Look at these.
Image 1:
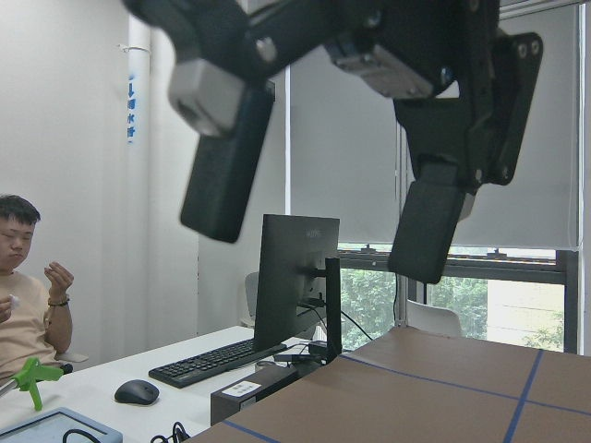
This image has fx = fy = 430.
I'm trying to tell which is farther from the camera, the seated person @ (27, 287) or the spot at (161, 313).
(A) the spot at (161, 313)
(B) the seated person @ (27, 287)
A
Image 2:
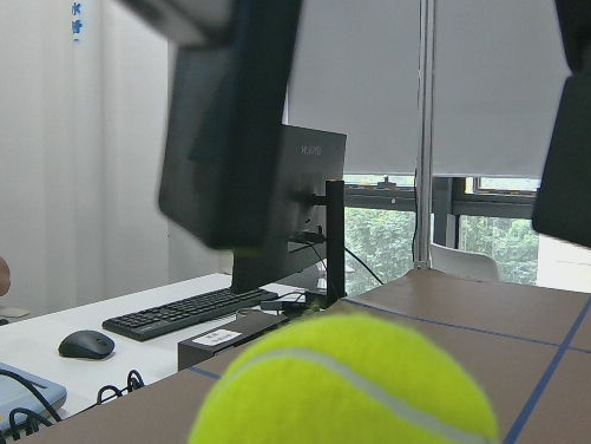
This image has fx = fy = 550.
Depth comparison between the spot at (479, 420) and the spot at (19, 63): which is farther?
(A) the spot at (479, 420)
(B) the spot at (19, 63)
B
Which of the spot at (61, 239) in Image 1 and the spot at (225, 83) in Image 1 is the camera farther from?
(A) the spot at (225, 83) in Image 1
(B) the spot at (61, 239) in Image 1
B
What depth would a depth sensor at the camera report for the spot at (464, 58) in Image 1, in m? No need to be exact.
0.2 m
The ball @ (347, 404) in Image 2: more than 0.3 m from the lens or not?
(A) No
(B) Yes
A
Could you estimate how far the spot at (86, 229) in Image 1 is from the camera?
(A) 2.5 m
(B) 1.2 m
A
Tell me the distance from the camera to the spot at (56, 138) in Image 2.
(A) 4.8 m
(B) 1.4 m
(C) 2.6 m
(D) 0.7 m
C
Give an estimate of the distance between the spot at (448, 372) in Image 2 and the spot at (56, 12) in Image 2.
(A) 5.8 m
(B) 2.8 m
B
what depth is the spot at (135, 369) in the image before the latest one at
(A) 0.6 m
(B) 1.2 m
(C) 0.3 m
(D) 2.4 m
B
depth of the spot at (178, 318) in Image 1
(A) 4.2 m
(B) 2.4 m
B
